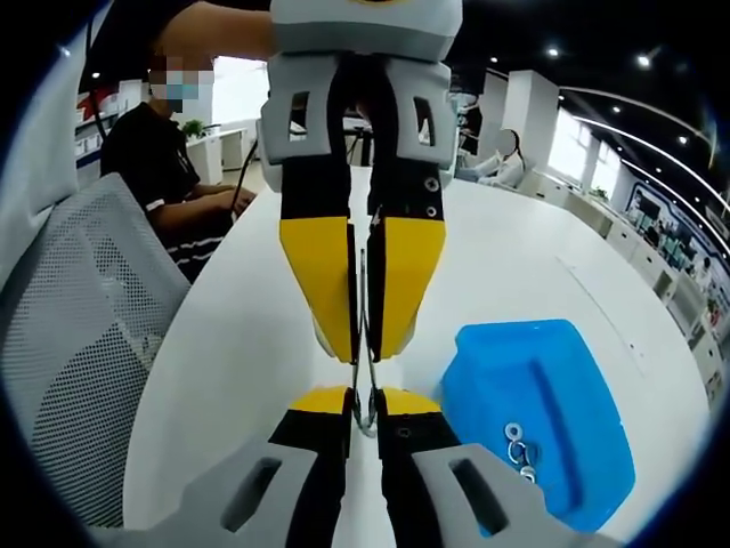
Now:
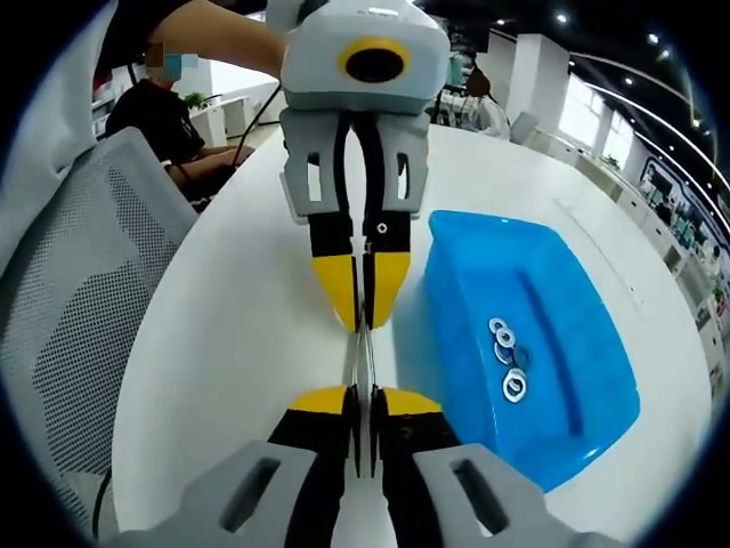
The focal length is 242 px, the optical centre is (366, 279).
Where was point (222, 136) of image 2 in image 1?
[219, 168]
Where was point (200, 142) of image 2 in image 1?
[195, 178]
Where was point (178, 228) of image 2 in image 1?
[165, 293]
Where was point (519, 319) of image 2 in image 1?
[530, 411]
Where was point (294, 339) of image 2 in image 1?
hidden
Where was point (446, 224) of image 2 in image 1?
[470, 335]
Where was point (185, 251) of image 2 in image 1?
[175, 329]
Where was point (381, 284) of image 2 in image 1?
moved
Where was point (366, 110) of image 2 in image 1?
moved
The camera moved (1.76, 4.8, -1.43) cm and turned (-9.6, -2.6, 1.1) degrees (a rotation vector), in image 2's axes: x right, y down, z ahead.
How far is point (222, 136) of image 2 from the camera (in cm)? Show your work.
Match in image 1: (219, 168)
Lens distortion: too large to triangulate
Estimated depth ~ 255.0 cm
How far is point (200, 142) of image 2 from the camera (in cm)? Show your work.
Match in image 1: (195, 178)
Lens distortion: too large to triangulate
Estimated depth ~ 66.7 cm
